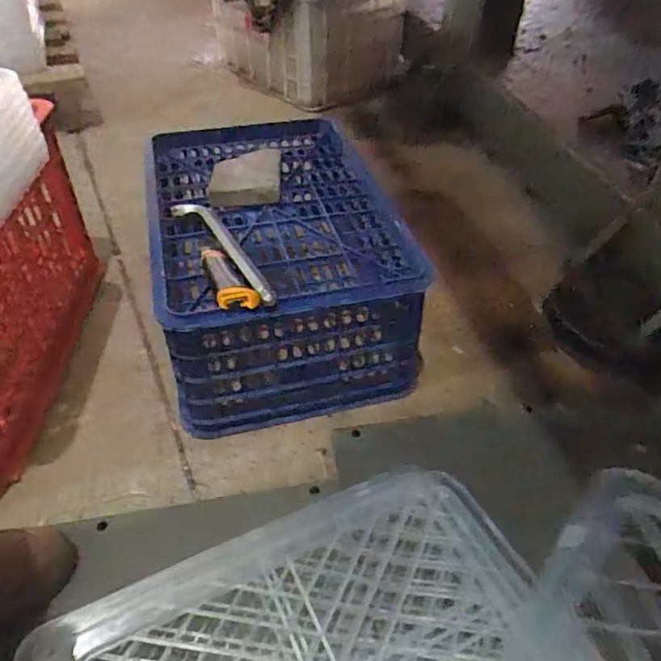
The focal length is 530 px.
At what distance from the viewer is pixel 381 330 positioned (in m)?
0.640

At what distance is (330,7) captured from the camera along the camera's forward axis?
3.665ft

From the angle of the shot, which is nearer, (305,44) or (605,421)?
(605,421)

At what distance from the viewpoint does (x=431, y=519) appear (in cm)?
56.2

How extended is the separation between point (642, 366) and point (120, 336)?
730 millimetres

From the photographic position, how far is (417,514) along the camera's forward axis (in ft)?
1.861

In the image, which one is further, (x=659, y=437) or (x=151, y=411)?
(x=151, y=411)

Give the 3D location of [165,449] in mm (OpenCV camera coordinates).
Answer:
(-211, 152, 681)

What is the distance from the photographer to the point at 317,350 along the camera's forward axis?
2.097 ft

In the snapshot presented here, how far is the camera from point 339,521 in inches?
21.28

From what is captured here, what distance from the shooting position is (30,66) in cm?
119.2

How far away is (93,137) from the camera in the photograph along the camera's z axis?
1.368 m

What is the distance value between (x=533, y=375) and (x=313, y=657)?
44.6cm

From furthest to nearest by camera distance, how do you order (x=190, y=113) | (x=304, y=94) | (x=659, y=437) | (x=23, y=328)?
(x=190, y=113) → (x=304, y=94) → (x=23, y=328) → (x=659, y=437)

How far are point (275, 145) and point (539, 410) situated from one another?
0.547 m

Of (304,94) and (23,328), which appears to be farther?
(304,94)

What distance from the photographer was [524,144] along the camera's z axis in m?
0.986

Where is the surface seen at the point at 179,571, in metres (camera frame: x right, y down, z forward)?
(-0.140, 0.225, 0.498)

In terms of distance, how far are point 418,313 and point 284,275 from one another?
0.167 metres

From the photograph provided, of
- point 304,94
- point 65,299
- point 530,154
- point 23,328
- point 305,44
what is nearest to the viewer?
point 23,328

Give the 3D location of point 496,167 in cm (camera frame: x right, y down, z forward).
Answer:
(32.1, -31.5, 103.4)

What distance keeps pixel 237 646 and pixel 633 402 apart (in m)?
0.522

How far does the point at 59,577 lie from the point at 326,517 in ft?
0.907
